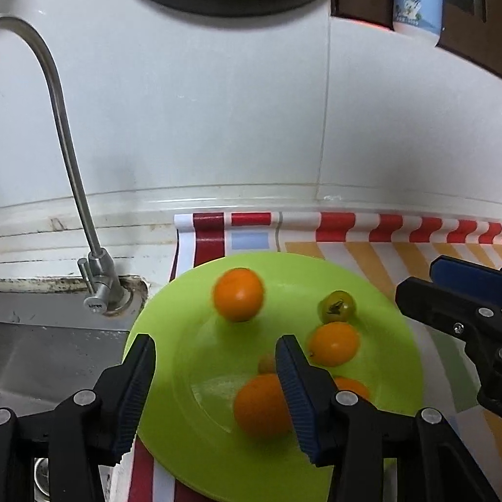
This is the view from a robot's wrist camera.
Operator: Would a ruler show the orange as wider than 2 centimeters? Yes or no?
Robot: Yes.
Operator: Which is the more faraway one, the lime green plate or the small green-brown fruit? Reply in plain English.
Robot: The small green-brown fruit, by depth.
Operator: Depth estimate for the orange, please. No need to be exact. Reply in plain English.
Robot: 21 centimeters or so.
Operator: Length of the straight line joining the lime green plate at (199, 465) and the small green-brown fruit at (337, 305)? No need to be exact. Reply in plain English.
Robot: Close to 15 centimeters.
